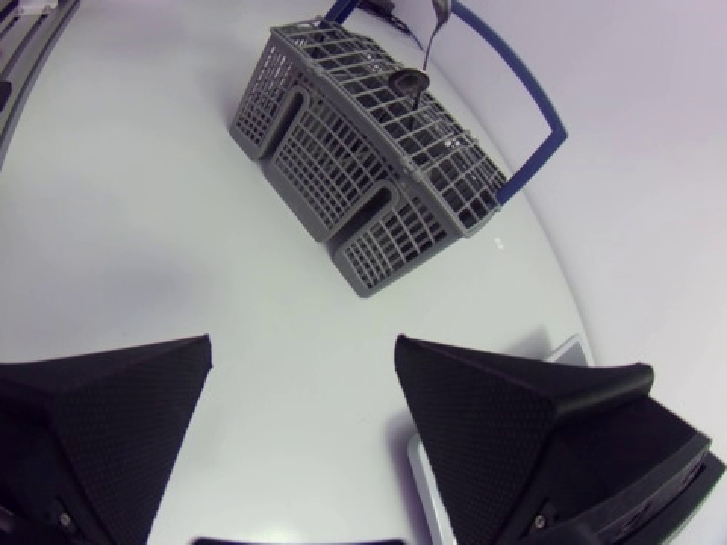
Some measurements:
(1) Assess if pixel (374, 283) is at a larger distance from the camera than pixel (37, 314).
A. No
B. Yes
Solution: B
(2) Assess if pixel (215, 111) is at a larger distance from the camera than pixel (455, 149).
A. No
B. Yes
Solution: B
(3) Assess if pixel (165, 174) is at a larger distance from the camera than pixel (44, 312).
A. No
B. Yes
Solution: B
